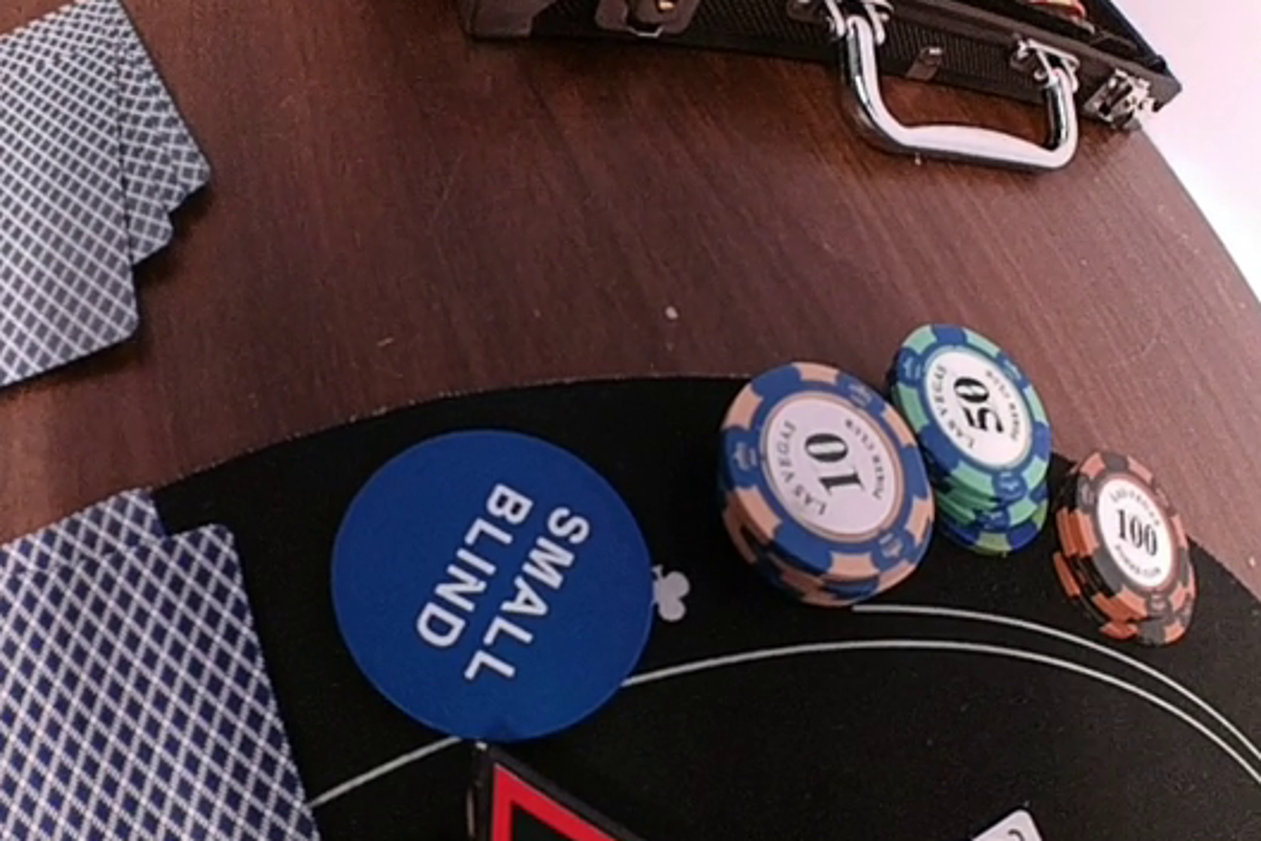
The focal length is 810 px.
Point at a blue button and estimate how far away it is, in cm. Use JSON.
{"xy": [492, 580], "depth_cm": 11.6}
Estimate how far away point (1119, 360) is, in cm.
21.4
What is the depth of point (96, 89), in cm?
12.5
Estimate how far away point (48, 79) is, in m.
0.123
